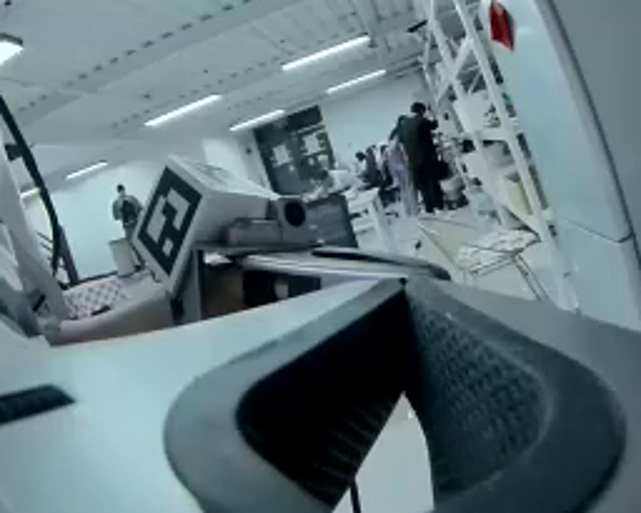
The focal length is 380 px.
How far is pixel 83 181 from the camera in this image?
13.916 ft

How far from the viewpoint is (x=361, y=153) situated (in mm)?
3627

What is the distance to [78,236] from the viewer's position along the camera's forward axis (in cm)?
447.4

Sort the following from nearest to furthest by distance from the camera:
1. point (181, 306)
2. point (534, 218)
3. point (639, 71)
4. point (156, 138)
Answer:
1. point (181, 306)
2. point (639, 71)
3. point (534, 218)
4. point (156, 138)

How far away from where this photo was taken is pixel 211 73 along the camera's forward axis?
3621 millimetres

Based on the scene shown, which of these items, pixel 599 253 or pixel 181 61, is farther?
pixel 181 61

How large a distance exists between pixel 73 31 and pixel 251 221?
3.894 meters

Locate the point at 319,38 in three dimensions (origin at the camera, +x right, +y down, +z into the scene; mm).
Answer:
(-85, -2052, 3272)

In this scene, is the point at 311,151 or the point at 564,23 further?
the point at 311,151

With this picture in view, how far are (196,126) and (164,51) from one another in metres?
0.840

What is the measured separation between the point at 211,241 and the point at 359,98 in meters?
3.625

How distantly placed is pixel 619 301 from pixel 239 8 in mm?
3746

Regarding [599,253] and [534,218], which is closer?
[599,253]

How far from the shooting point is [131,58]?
3.414 metres

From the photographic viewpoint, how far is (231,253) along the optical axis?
231 millimetres

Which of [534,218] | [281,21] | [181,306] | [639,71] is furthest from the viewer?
[281,21]

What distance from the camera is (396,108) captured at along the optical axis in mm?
3428

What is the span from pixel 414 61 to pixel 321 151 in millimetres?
1294

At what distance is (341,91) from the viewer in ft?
11.478

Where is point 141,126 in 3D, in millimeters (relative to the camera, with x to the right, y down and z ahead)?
(-1997, -1270, 3949)

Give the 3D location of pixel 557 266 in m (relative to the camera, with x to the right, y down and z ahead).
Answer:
(0.912, 0.097, 1.371)

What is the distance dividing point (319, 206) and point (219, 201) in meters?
1.825

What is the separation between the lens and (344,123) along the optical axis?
3600 mm
